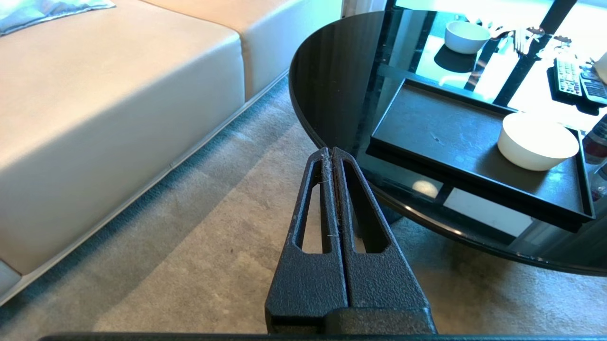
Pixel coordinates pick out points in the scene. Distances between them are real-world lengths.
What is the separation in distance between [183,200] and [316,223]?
17.12 inches

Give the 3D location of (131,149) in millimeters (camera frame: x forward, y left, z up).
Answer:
(753, 418, 68)

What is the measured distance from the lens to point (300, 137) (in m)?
1.25

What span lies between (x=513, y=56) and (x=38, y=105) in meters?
1.16

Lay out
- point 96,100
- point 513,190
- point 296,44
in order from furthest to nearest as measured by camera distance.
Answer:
point 296,44
point 96,100
point 513,190

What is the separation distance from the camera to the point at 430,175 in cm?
52.1

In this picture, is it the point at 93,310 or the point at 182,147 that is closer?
the point at 93,310

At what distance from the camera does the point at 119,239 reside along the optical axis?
2.932 ft

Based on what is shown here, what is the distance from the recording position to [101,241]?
886mm

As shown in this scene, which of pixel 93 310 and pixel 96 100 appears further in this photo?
pixel 93 310

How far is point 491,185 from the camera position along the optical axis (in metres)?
0.49

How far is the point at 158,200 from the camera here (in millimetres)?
997

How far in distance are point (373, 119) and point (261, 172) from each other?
0.57 metres

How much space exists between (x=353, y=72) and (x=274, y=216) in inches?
19.36

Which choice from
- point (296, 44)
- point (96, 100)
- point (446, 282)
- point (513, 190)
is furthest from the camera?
point (296, 44)

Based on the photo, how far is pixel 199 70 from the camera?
84.8 cm

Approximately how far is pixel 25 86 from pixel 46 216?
0.29 m

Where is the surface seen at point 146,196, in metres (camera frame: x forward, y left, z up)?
(1.006, 0.510, -0.060)

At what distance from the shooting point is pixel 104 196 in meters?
0.74

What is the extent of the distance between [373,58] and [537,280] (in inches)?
30.47

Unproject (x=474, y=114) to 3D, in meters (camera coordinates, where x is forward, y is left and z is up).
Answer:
(0.637, -0.355, 0.132)

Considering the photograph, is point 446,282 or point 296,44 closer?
point 446,282

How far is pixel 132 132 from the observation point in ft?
2.40
